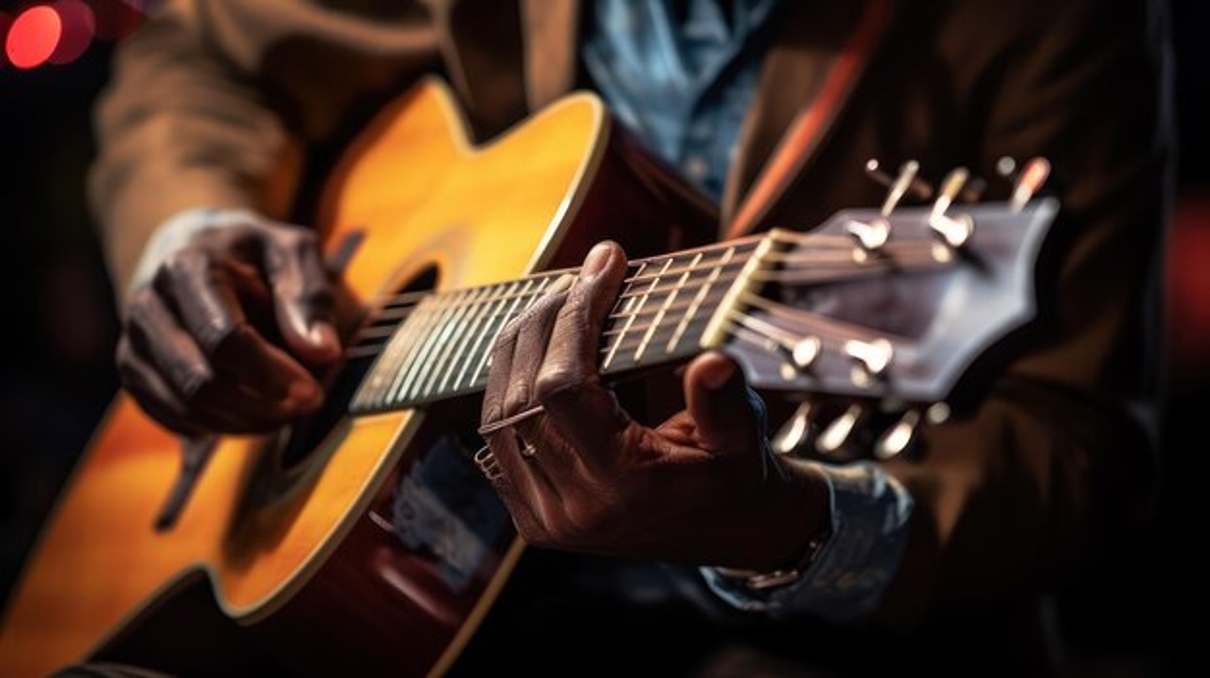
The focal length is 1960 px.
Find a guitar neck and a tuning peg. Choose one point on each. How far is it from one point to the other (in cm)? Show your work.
Guitar neck: pixel (482, 311), depth ≈ 133.4 cm
Tuning peg: pixel (942, 205), depth ≈ 116.7 cm
Offset across the image ≈ 29.0 cm
Depth offset = 133.4 - 116.7 = 16.7 cm
Total distance = √(offset across the image² + depth offset²) = √(29.0² + 16.7²) = 33.5 cm
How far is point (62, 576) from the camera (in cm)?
185.3
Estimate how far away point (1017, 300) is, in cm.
114.3
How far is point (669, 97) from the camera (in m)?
1.755
